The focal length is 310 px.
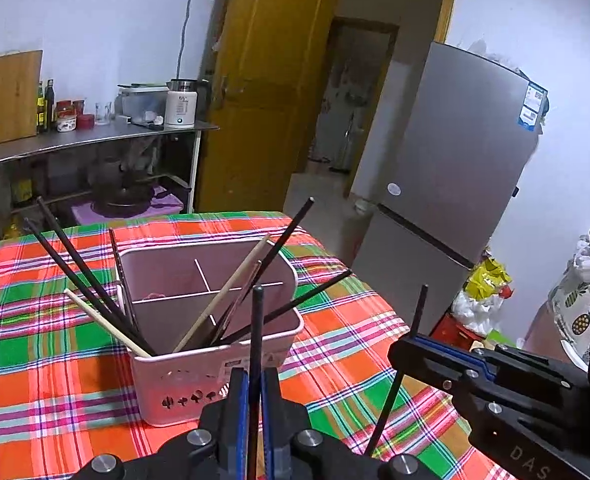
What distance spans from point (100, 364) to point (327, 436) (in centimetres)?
29.9

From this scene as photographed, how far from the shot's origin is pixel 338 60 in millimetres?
3344

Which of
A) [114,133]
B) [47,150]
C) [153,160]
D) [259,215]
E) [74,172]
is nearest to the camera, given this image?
[259,215]

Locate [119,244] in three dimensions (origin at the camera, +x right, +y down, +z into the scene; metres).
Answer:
(-0.298, -0.002, 0.470)

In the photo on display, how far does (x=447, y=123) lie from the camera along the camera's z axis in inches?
40.61

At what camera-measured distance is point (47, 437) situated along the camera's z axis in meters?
0.170

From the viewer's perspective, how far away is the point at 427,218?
1.172 meters

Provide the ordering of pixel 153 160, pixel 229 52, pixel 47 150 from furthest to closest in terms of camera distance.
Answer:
pixel 153 160
pixel 229 52
pixel 47 150

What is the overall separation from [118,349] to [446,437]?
0.417 meters

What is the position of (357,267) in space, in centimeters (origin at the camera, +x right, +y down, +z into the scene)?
(29.7, 12.4, 143.3)

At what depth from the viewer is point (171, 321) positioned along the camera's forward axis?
0.235 m

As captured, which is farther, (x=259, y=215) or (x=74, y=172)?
(x=74, y=172)

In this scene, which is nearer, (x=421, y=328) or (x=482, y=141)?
(x=482, y=141)

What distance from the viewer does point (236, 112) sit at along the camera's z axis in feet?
5.316

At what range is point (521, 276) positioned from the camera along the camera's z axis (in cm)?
126.5

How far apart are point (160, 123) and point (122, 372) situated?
134.0 centimetres

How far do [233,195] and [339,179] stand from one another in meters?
2.250

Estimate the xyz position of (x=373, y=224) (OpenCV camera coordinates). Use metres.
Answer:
(0.350, -0.074, 1.344)

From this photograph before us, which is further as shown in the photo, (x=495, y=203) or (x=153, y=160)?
(x=153, y=160)

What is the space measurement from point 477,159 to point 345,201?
2232 millimetres

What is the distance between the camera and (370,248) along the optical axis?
4.494 ft

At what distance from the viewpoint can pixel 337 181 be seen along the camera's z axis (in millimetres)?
3781

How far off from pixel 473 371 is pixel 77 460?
31.2 centimetres
